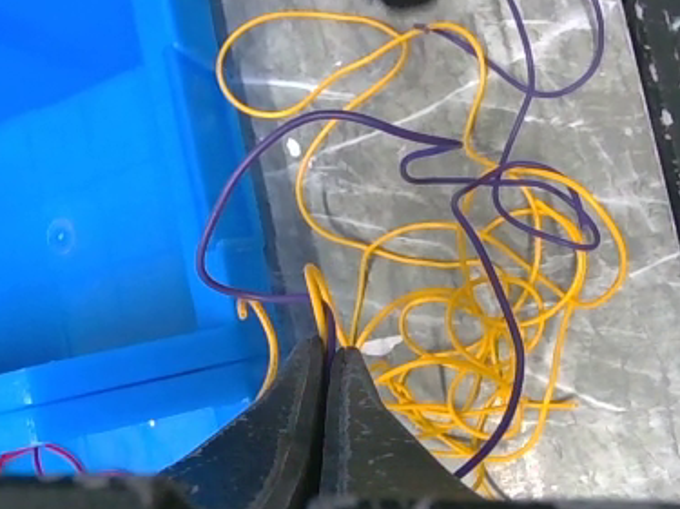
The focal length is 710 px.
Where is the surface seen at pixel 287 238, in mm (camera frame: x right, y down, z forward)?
(-21, -7, 295)

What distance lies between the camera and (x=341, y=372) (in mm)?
125

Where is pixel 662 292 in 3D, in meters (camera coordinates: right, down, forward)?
(0.111, 0.013, 0.239)

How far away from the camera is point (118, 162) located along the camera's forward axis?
12.80 inches

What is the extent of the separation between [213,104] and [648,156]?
0.516ft

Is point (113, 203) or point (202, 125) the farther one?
point (113, 203)

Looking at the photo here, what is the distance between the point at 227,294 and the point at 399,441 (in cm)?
15.4

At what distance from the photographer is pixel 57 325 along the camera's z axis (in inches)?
13.26

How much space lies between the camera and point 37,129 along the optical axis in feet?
1.13

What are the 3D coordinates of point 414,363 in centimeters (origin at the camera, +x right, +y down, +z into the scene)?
(2.8, 4.1, 26.8)

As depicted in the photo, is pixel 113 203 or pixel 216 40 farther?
pixel 113 203

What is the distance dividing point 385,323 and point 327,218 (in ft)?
0.16

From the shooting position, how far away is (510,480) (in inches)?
10.09

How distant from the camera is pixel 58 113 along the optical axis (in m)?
0.34

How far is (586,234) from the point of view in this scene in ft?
0.82

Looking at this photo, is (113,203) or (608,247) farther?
(113,203)

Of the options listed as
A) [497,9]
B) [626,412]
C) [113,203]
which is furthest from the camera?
[113,203]

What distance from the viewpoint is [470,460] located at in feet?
0.84

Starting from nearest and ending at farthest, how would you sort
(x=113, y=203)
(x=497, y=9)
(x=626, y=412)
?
(x=626, y=412) < (x=497, y=9) < (x=113, y=203)

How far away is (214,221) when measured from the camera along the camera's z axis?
0.817 ft

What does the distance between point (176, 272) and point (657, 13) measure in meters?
0.21

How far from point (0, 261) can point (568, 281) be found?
26.7cm
